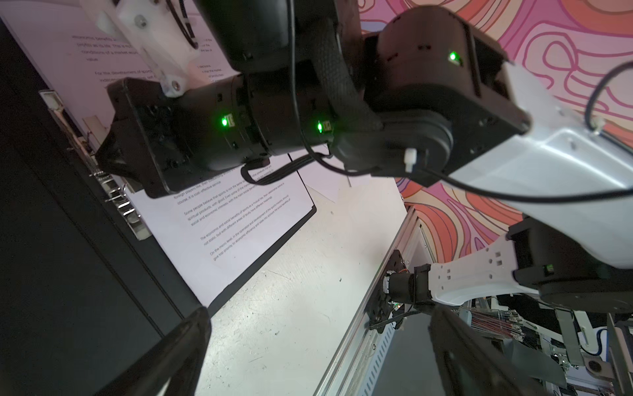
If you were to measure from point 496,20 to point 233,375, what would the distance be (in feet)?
2.485

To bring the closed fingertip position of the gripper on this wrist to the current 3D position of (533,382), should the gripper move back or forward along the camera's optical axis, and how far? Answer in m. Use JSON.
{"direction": "back", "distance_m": 0.036}

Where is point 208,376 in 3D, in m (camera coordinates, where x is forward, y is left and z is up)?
(0.250, 0.125, -0.192)

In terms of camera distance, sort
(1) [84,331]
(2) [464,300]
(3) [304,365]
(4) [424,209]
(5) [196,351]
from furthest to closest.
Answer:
(4) [424,209] → (2) [464,300] → (3) [304,365] → (1) [84,331] → (5) [196,351]

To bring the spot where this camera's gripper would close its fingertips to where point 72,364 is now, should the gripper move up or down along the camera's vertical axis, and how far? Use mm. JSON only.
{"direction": "down", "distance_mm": 81}

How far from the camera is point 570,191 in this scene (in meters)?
0.144

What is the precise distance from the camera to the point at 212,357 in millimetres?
256

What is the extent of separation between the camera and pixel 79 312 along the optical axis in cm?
19.1

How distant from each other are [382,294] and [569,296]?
32.7cm

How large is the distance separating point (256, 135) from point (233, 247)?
0.650 ft

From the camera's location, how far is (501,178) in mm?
142

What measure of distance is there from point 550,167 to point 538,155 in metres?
0.015

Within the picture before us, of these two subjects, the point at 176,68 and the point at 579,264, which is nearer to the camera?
the point at 176,68

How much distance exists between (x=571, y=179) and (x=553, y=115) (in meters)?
0.041

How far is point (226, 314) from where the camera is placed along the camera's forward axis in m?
0.274

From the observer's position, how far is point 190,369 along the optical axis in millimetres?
82

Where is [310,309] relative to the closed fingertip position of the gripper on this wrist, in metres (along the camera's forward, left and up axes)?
(0.274, 0.012, -0.128)

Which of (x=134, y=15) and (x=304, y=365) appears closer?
(x=134, y=15)

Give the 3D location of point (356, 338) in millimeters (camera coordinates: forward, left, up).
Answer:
(433, -75, -263)

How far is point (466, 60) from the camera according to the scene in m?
0.117

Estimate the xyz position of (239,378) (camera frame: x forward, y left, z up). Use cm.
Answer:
(27.2, 9.8, -21.2)

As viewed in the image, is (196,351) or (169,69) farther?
(169,69)

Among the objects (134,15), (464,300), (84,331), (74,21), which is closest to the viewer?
(134,15)

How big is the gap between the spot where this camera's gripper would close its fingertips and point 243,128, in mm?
111

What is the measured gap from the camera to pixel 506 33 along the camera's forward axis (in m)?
0.467

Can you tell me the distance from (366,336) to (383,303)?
7.6cm

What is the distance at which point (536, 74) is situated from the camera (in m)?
0.469
